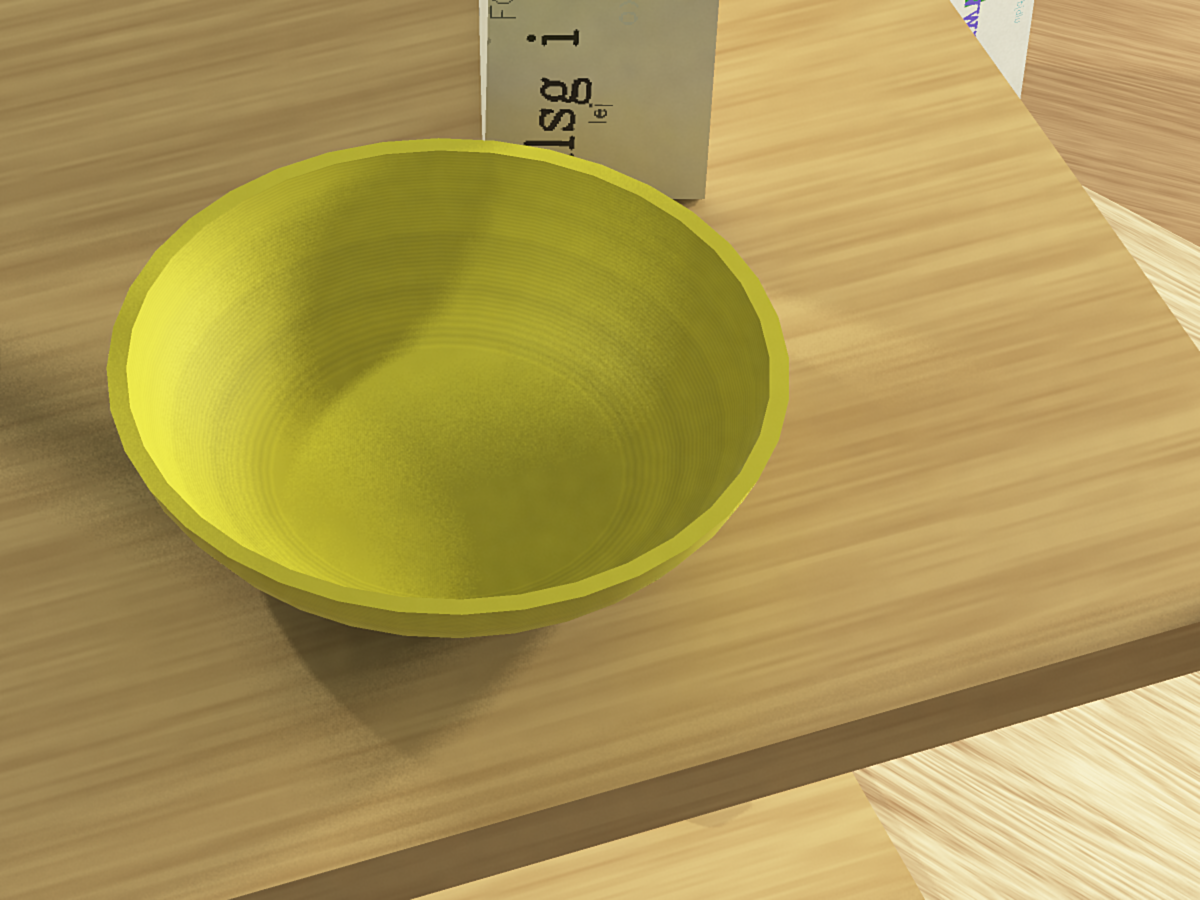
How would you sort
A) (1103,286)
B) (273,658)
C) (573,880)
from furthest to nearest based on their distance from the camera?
(573,880) → (1103,286) → (273,658)

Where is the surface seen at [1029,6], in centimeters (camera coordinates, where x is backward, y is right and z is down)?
(-101.4, 10.5, -10.8)

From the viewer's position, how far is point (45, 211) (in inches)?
27.50

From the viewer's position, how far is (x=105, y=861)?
1.971 feet

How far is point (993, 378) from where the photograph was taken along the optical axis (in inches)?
26.70

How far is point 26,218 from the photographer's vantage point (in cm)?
69.7

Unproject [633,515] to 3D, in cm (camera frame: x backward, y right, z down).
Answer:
(-64.6, 0.5, 1.0)

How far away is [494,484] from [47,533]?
0.230 feet

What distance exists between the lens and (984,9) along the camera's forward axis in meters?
1.006

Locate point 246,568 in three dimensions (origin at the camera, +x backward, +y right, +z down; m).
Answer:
(-0.607, -0.052, 0.017)

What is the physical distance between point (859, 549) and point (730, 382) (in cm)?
3.3

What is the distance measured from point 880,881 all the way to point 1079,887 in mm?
47

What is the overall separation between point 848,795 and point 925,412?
0.238 meters

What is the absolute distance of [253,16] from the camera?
28.99 inches

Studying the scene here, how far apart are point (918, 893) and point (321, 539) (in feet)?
0.892

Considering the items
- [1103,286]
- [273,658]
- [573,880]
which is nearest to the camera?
[273,658]

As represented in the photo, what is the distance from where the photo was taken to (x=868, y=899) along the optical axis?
0.876 metres

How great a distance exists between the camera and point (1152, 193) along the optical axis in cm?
105.8

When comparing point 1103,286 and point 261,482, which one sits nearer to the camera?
point 261,482

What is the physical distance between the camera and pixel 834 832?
2.914ft

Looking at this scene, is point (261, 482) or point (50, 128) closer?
point (261, 482)

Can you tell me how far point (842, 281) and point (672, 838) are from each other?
0.223 m
